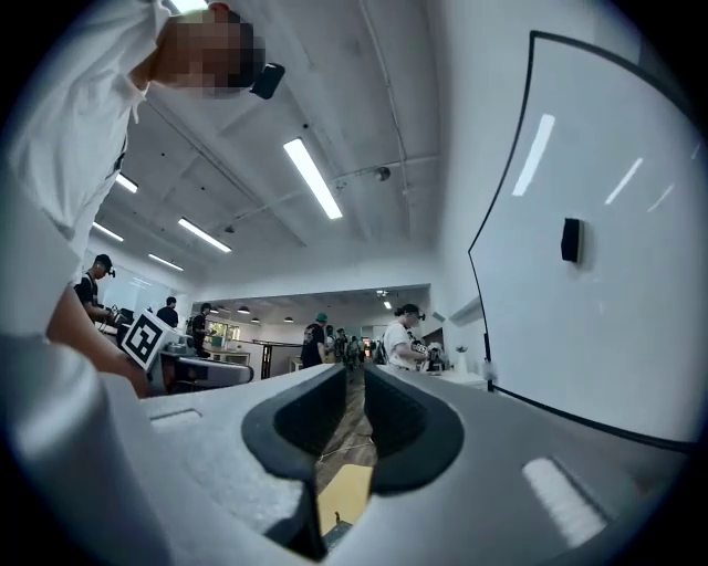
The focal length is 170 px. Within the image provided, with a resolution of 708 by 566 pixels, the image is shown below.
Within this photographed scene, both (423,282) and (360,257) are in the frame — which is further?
(360,257)

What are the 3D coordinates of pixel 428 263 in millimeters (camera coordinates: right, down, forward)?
(1464, -386, 3071)

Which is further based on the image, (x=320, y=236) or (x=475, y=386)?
(x=320, y=236)

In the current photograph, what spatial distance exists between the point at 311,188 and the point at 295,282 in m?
2.425

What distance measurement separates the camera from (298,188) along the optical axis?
2569 millimetres

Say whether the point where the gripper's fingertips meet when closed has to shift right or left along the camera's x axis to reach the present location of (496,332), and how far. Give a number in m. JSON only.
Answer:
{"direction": "right", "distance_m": 0.819}

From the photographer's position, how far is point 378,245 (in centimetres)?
352.3

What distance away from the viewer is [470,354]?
183.1 cm

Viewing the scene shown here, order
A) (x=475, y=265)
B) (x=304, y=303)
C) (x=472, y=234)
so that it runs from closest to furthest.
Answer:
1. (x=475, y=265)
2. (x=472, y=234)
3. (x=304, y=303)

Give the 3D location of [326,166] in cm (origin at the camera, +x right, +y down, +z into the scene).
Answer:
(-37.7, -170.8, 214.1)

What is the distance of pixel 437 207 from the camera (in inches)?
91.55

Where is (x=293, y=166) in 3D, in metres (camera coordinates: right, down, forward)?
(-0.897, -1.782, 2.171)

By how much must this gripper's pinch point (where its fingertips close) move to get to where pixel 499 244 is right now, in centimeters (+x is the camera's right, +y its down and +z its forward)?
(74.6, -24.9, 57.2)

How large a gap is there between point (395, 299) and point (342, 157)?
382.5cm

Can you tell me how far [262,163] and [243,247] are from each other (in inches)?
128.02

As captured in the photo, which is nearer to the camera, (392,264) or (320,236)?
(392,264)

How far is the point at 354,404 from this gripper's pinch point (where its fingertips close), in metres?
3.554

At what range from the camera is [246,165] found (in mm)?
2049

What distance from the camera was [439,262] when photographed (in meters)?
2.796

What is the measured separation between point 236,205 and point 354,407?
4.714m

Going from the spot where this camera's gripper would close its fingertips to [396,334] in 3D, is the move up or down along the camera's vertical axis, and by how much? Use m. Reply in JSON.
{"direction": "down", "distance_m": 0.495}

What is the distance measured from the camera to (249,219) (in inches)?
134.34

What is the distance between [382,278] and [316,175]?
2146 mm

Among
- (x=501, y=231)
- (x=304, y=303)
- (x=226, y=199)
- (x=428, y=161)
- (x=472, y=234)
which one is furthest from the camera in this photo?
(x=304, y=303)

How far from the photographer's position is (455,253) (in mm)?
1889

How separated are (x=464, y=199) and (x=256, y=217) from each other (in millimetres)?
3868

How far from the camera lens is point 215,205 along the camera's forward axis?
294.6cm
